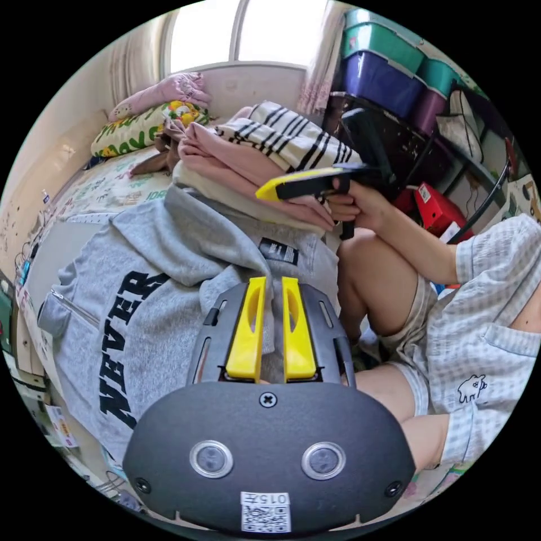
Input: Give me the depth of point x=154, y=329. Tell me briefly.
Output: Approximately 21.9 cm.
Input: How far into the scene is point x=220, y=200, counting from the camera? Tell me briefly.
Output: Roughly 33.9 cm.
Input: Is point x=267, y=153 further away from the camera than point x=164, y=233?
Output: Nope.
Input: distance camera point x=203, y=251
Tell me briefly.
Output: About 30.5 cm from the camera.
